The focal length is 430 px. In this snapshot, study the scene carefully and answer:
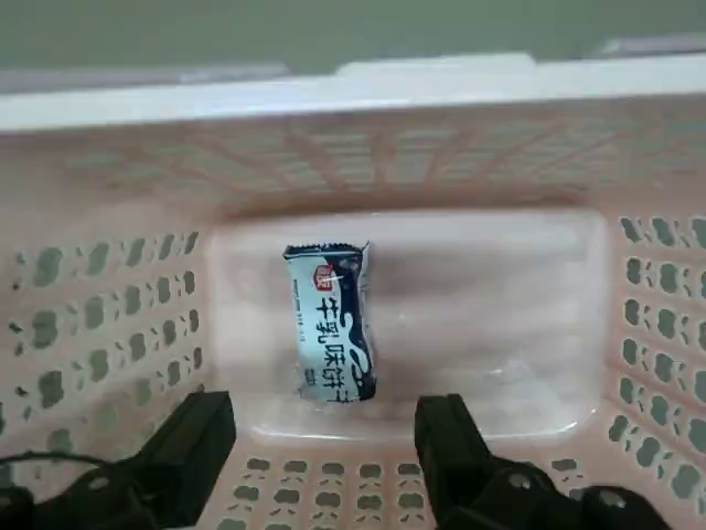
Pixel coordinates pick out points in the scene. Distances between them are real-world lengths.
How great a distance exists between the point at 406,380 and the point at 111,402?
0.514 ft

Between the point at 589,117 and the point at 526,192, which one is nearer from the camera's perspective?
the point at 589,117

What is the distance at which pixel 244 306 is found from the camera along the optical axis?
0.259 metres

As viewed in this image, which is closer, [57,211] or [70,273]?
[57,211]

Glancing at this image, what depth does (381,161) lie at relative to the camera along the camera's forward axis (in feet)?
0.503

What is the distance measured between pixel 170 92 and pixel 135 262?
0.125 meters

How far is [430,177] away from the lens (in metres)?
0.197

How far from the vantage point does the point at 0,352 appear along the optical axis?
130 mm

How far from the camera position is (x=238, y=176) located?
0.166 m

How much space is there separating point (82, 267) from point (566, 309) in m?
0.244

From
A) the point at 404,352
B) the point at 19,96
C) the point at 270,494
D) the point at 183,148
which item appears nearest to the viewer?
the point at 19,96

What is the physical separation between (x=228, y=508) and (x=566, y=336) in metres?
0.209

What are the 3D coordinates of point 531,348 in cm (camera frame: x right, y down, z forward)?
(10.4, 4.7, 25.3)

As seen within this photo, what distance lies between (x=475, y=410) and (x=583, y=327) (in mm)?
80

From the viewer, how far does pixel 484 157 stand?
148 mm

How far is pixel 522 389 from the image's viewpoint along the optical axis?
0.256 m

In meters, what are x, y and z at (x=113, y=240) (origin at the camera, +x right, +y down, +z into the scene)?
(-0.098, -0.012, 0.170)

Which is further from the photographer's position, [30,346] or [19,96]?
[30,346]

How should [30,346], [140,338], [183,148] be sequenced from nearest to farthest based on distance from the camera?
[183,148], [30,346], [140,338]

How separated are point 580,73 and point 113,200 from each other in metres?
0.148

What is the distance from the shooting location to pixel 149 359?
0.203 m

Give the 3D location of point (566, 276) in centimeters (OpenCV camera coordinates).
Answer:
(12.1, 0.4, 24.5)

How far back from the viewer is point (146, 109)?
0.086 meters
